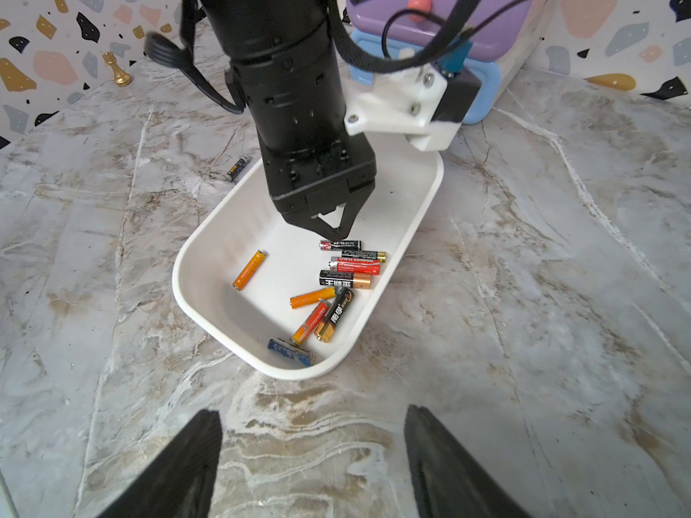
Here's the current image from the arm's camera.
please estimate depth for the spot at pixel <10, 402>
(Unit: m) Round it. about 0.24 metres
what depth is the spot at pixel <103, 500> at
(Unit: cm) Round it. about 21 centimetres
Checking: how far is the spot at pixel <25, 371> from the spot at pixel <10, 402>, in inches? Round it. about 1 inch
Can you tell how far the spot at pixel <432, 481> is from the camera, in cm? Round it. about 8 centimetres
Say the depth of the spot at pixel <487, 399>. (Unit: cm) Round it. about 24 centimetres
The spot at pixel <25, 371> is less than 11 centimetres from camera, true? no
